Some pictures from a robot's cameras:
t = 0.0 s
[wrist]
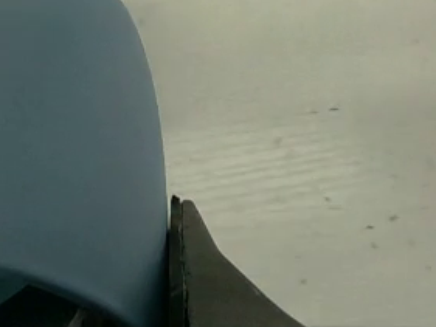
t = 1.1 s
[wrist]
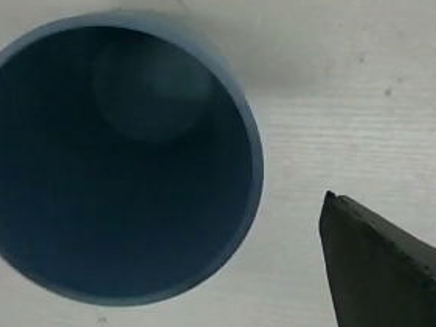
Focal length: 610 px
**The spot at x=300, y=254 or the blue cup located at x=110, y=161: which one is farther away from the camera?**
the spot at x=300, y=254

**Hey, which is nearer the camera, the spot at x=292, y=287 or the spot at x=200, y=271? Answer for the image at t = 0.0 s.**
the spot at x=200, y=271

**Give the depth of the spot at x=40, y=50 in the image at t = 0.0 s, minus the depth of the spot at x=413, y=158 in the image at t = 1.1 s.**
-13.9 centimetres

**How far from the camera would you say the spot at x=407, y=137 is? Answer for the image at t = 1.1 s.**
25.4 centimetres

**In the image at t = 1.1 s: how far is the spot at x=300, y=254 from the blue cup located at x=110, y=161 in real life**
9.7 centimetres

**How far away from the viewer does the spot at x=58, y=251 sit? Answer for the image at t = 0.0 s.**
8.7 centimetres

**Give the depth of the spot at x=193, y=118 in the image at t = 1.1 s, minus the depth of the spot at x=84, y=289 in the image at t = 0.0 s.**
16.8 centimetres

